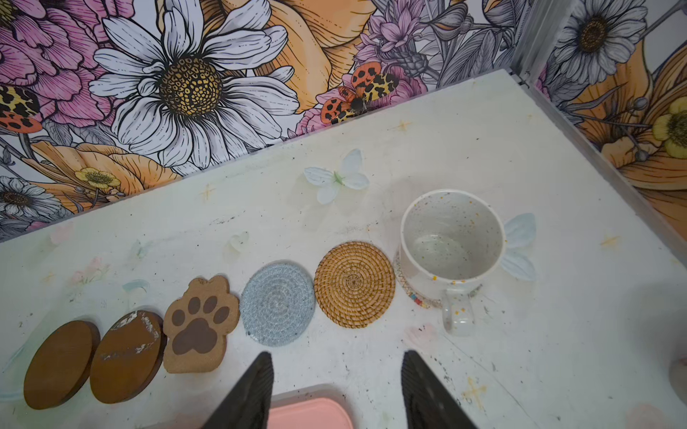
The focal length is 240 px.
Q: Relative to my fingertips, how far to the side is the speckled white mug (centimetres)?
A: right by 13.4cm
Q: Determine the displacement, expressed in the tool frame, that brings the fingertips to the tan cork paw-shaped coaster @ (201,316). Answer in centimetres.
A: left by 19.2cm, then down by 17.1cm, then forward by 18.4cm
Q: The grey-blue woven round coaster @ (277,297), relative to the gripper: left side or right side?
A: left
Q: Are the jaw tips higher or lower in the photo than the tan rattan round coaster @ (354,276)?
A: lower
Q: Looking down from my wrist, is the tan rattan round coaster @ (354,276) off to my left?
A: no
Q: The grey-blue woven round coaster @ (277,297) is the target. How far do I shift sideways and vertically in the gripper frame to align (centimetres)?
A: left by 8.3cm, then down by 14.1cm
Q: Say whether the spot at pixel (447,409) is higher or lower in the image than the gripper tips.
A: lower
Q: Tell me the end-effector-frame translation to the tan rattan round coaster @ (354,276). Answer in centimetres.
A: right by 2.1cm, then down by 11.3cm, then forward by 19.6cm
